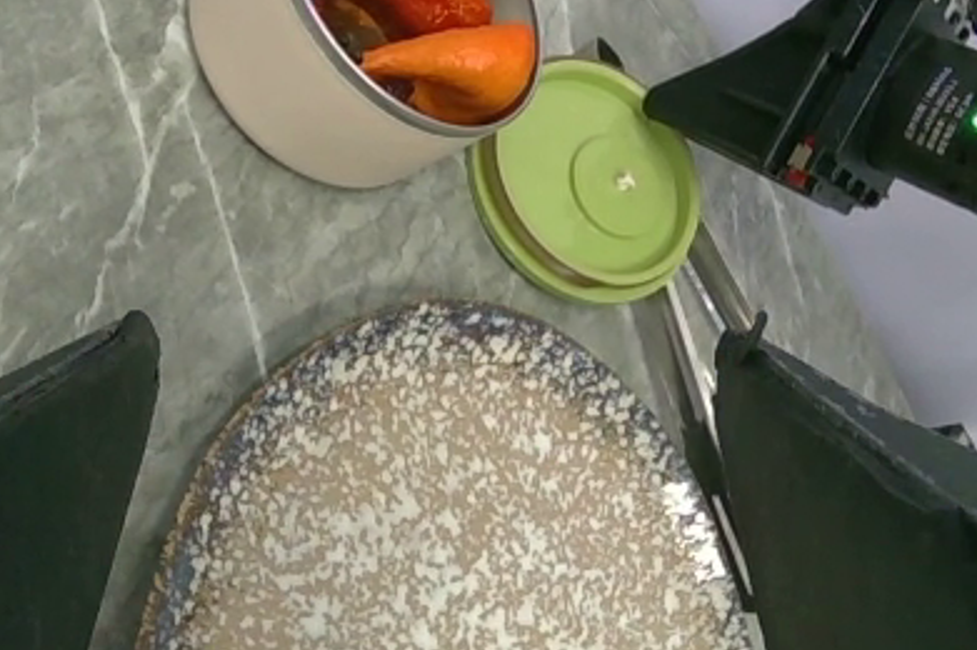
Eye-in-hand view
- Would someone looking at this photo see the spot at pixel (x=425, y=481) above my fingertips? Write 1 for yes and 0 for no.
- 0.
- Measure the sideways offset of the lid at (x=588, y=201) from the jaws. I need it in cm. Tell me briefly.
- 5.4 centimetres right, roughly.
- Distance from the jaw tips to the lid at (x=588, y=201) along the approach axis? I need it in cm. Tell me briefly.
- The lid at (x=588, y=201): 20.0 centimetres.
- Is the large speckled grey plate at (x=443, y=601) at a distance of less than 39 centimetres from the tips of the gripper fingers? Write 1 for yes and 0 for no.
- 1
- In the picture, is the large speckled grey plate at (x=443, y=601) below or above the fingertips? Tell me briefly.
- In the picture, the large speckled grey plate at (x=443, y=601) is below the fingertips.
